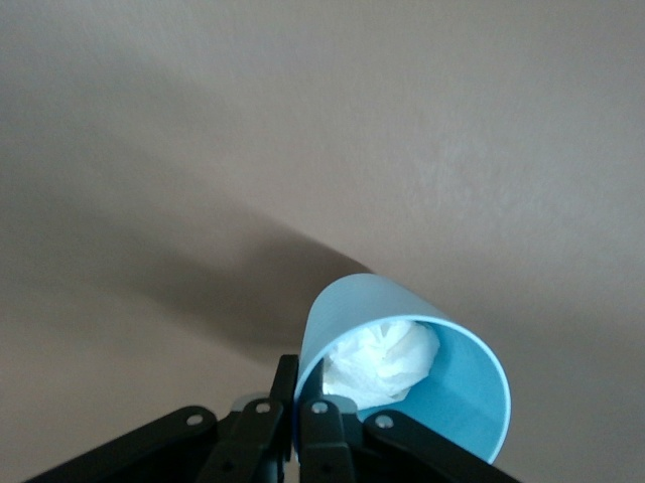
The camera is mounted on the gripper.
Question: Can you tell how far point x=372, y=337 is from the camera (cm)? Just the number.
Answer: 17.5

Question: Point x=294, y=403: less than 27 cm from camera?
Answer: yes

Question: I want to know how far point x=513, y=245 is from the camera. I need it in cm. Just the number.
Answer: 22.3

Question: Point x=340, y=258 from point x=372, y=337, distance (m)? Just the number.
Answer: 0.054

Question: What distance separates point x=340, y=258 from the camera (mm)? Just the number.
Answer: 215

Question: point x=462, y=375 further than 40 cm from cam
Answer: no

